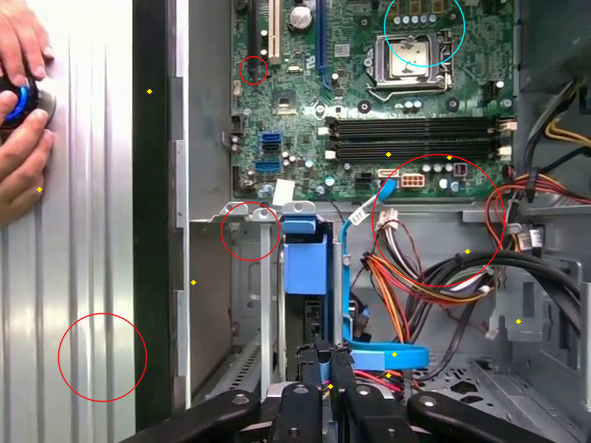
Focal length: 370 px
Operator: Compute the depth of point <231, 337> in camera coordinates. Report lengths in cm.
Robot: 33.8cm
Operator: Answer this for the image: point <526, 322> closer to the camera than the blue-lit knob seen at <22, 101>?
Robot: yes
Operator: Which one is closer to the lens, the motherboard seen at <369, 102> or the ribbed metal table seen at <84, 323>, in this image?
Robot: the motherboard
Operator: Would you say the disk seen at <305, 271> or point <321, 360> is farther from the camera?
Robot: the disk seen at <305, 271>
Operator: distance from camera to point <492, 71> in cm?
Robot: 31.2cm
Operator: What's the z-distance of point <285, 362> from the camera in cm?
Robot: 19.7cm
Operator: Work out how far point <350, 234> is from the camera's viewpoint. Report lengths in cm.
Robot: 33.7cm
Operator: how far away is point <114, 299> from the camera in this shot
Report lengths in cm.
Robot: 37.2cm
